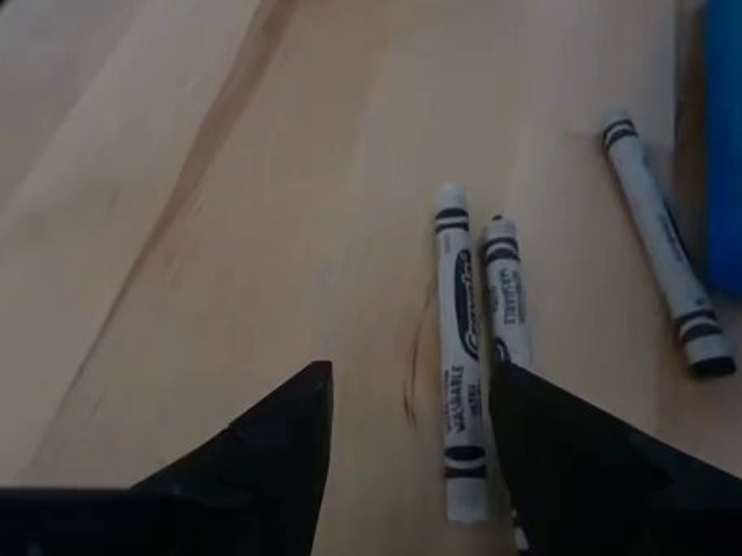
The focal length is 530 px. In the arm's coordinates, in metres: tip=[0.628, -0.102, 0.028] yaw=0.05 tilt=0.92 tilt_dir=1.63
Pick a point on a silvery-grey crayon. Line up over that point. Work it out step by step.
Silvery-grey crayon: at (695, 324)
Going straight down, the gripper lands at: (414, 408)
Error right in the picture ~ 0.065 m
Error up in the picture ~ 0.018 m
Picture right, in the arm's axes = (cos(yaw), sin(yaw)) = (cos(0.05), sin(0.05)) = (0.999, 0.050)
Picture up, in the arm's axes = (-sin(yaw), cos(yaw)) = (-0.050, 0.999)
Move = error right * picture right + error up * picture up = 0.065 * (0.999, 0.050) + 0.018 * (-0.050, 0.999) = (0.064, 0.021) m
New position = tip + move = (0.628, -0.102) + (0.064, 0.021) = (0.692, -0.081) m
Length of the move = sqrt(0.064**2 + 0.021**2) = 0.067 m
Lined up already (within 0.02 m)? 0.067 >= 0.02, so no
